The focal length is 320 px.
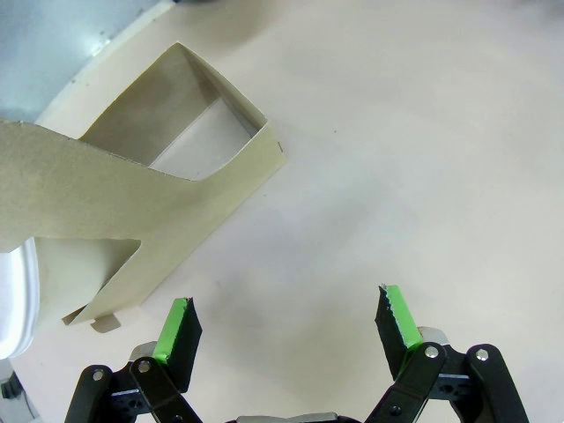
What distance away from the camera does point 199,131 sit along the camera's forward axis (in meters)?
0.26

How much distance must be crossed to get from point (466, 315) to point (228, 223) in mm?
206

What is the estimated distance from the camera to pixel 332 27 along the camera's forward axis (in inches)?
9.86

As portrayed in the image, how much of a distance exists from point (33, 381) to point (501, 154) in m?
0.56

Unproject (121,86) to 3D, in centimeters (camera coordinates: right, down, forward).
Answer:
(-16.2, -13.0, 27.6)

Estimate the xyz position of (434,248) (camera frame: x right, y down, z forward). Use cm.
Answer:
(11.7, 2.4, 22.6)

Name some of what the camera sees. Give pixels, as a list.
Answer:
- carrier (168, 195)

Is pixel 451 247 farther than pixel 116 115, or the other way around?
pixel 451 247

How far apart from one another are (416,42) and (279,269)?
230 mm

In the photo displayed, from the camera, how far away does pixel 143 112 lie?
0.659 ft

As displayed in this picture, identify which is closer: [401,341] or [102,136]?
[401,341]

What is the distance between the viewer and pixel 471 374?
7.7cm

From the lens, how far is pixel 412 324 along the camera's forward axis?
0.10 metres

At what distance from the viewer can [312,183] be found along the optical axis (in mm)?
243

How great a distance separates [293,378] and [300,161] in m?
0.17

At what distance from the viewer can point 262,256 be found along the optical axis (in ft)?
0.80

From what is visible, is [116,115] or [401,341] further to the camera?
[116,115]

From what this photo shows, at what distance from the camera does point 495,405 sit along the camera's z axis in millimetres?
62
